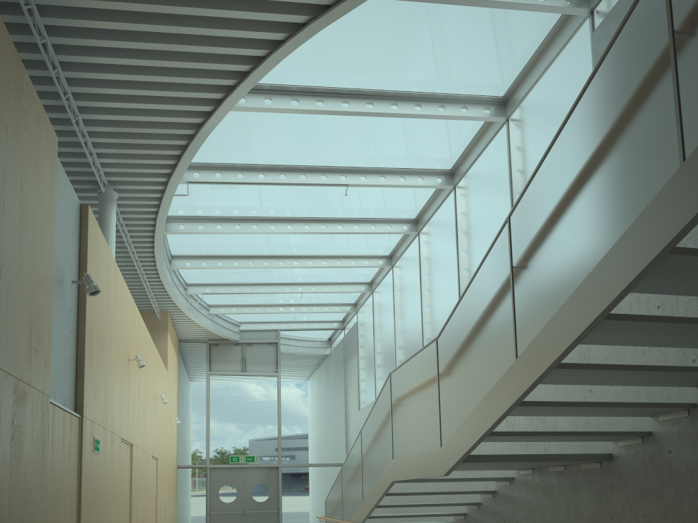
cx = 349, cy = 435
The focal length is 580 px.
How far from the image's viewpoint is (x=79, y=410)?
17.6 feet

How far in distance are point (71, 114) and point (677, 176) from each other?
5.63 m

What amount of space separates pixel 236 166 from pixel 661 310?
6067mm

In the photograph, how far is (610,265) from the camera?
283 cm

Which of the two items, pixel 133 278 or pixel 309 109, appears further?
pixel 133 278

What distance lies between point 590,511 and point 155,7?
579 centimetres

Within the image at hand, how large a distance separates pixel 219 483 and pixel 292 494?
2.06 m

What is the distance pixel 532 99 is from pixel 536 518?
188 inches

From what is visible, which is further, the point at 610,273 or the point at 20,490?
the point at 20,490

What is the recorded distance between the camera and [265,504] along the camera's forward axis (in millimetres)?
16232

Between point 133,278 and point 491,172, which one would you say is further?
point 133,278

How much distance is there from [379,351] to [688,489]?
942cm

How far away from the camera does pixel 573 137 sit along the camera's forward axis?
3166mm

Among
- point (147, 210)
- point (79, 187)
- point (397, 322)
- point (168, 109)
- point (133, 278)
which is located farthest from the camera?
point (397, 322)

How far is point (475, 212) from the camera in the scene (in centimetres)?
816

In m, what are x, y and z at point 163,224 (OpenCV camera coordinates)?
(-2.76, -3.13, 8.61)

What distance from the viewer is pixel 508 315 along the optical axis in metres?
3.89

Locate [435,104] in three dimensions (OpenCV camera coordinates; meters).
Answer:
(1.05, -4.02, 7.04)

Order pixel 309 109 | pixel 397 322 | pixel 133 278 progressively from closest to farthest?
pixel 309 109 → pixel 133 278 → pixel 397 322

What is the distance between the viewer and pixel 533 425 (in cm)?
656

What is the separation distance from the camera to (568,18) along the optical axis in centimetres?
590

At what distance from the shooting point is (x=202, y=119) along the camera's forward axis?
246 inches

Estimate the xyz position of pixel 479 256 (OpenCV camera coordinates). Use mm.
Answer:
(1810, -2474, 8029)
